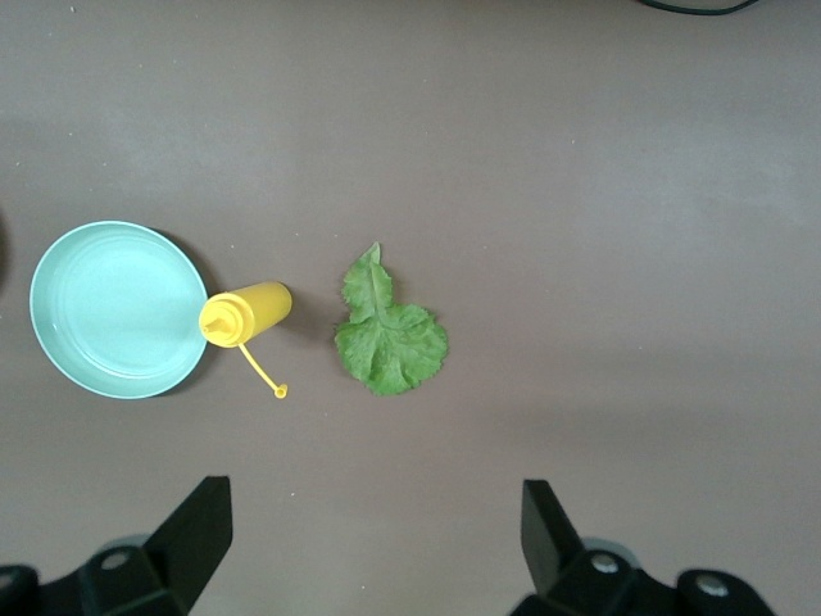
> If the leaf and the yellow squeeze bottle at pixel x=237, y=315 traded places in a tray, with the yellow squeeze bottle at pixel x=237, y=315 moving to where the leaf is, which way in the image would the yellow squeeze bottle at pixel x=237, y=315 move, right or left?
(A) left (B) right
(B)
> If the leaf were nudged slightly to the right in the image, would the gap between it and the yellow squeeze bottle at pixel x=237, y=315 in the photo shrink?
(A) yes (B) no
(B)
